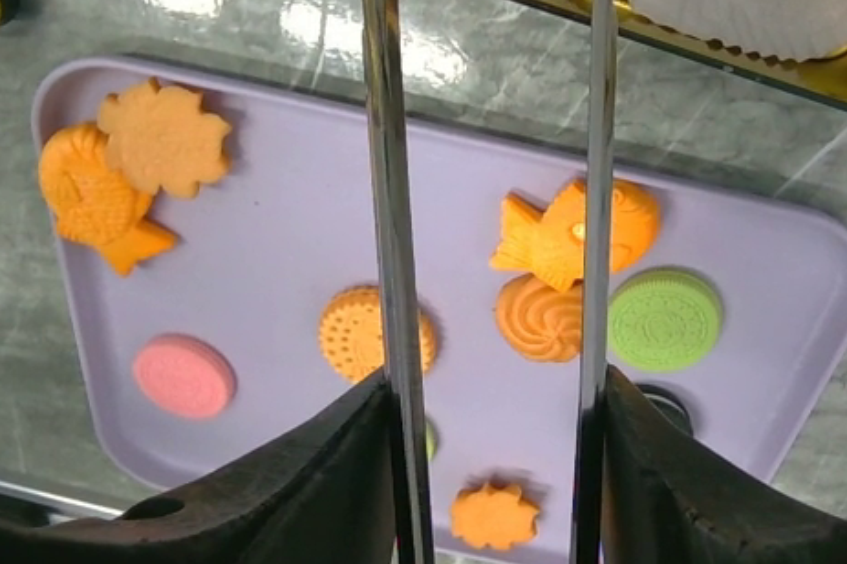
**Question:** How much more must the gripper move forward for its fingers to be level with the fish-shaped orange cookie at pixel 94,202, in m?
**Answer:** 0.109m.

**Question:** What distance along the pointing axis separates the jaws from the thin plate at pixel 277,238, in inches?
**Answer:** 4.5in.

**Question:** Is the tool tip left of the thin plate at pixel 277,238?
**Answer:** No.

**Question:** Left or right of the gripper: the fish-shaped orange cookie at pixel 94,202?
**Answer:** Left.

